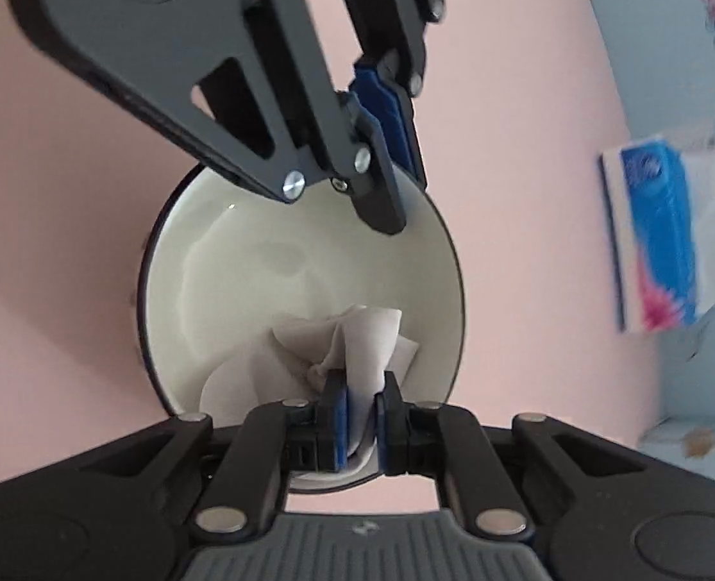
- front-most of point (583, 378), point (245, 460): Point (245, 460).
- point (284, 13) range from camera: 3.2 inches.
- point (452, 456) range from camera: 3.2 inches.
- point (245, 460)–point (527, 336) distance: 9.0 inches.
- range point (452, 456) to point (284, 13): 3.5 inches.
